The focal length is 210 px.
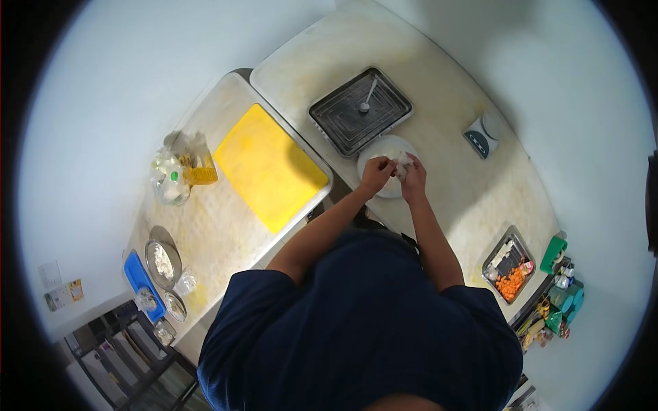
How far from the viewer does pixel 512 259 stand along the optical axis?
0.73m

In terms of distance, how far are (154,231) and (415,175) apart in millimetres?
1321

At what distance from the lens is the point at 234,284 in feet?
1.11

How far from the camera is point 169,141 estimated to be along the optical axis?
0.73m

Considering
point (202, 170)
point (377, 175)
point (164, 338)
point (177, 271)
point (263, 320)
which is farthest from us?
point (164, 338)

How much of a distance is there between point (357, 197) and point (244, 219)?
0.52 metres

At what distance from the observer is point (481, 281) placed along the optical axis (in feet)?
2.50

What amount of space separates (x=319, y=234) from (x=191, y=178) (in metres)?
0.55

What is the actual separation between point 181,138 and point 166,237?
0.53m

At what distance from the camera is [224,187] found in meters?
0.79

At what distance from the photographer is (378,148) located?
0.71 m

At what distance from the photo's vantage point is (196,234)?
0.83 meters

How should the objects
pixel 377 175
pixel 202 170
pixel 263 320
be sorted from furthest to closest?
pixel 202 170 → pixel 377 175 → pixel 263 320

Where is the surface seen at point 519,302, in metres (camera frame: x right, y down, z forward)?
(0.936, 0.516, 0.713)

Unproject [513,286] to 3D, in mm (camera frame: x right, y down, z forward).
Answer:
(840, 399, 711)

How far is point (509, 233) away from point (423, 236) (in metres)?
0.59

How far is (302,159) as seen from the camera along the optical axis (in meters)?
0.73

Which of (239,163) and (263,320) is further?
(239,163)

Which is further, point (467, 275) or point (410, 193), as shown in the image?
point (467, 275)

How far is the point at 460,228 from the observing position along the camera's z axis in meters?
0.75

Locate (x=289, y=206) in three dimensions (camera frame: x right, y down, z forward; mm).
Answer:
(-191, 6, 757)

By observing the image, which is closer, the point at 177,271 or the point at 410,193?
the point at 410,193

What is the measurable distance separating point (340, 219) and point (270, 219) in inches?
15.46
